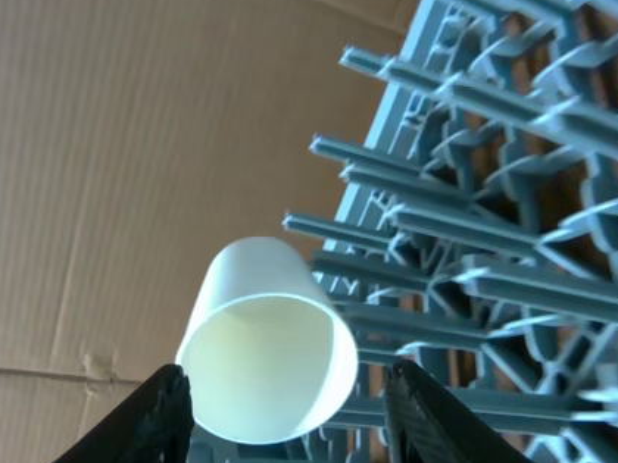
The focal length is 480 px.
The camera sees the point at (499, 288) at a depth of 15.5 centimeters.
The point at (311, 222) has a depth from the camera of 30.7 centimeters.
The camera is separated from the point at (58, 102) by 33.1 centimeters.
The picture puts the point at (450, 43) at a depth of 32.1 centimeters.
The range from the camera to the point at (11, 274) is 37.4 centimeters.
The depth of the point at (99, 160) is 35.7 centimeters.
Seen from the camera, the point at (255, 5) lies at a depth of 34.2 centimeters.
